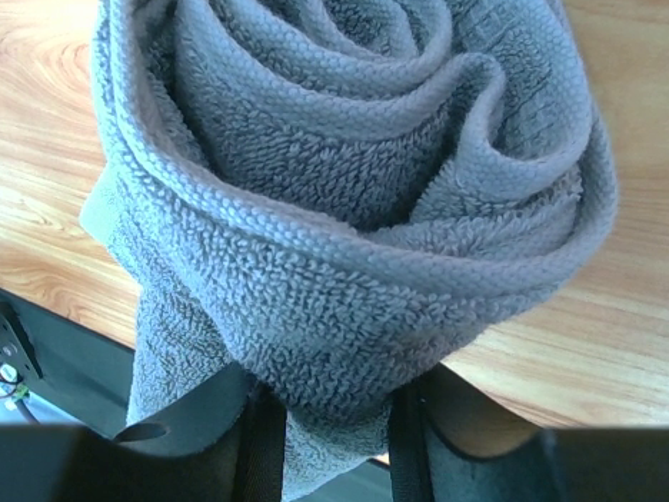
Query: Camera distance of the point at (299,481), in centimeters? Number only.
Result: 13.8
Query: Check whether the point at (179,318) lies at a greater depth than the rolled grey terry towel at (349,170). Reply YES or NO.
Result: YES
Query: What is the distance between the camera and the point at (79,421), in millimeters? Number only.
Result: 443
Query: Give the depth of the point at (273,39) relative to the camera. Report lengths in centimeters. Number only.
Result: 9.7
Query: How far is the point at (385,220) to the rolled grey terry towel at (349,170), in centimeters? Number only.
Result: 1.4
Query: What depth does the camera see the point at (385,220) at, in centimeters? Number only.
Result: 11.0
